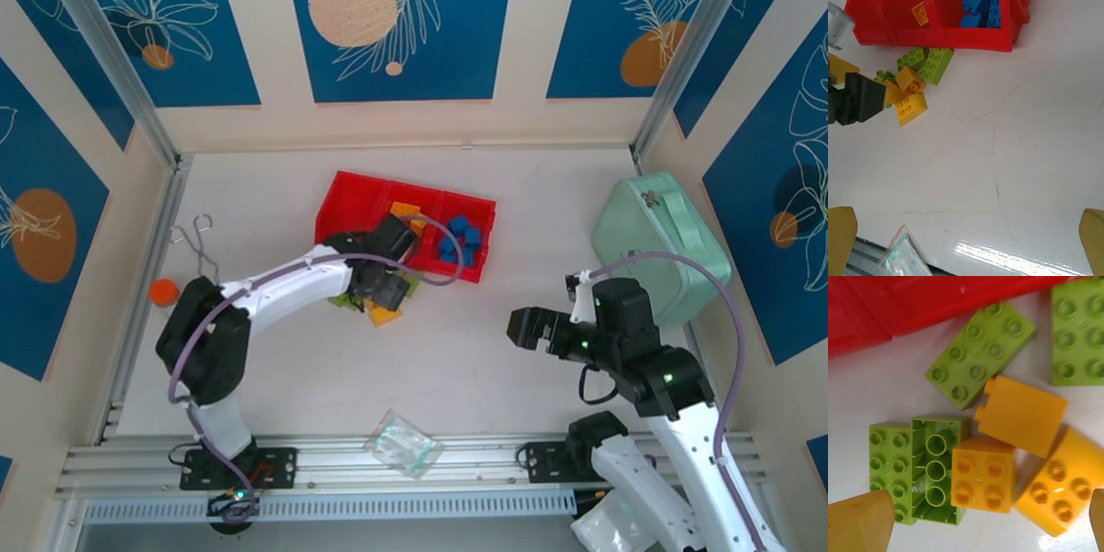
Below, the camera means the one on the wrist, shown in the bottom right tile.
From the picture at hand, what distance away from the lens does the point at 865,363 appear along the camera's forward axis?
0.618 ft

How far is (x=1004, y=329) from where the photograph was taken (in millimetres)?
140

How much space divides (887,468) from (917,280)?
0.11 meters

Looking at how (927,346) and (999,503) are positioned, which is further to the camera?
(927,346)

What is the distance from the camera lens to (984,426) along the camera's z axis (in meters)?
0.14

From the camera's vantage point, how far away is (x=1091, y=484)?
0.14 m

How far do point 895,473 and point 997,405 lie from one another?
80 millimetres

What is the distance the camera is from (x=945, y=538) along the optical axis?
0.19m

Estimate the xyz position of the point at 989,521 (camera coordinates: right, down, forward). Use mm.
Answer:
(16, 73, 176)

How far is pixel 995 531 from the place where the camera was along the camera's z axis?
0.575ft

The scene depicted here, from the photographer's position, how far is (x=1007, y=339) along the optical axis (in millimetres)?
141

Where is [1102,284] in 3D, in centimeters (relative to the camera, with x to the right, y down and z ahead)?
(7.0, -6.6, 12.3)

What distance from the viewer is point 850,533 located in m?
0.07

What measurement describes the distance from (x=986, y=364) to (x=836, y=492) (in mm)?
156

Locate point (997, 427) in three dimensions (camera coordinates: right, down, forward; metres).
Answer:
(0.017, 0.007, 0.135)

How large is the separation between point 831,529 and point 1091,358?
0.430 feet

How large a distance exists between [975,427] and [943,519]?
60 millimetres

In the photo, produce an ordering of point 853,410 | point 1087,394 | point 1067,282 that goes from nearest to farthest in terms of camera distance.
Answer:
point 1067,282, point 1087,394, point 853,410

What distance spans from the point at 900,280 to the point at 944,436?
0.08 meters

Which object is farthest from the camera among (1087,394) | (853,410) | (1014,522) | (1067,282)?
(853,410)

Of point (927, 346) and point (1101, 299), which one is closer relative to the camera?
point (1101, 299)

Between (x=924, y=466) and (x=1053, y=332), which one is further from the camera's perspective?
(x=924, y=466)

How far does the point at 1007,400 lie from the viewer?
13.2 cm
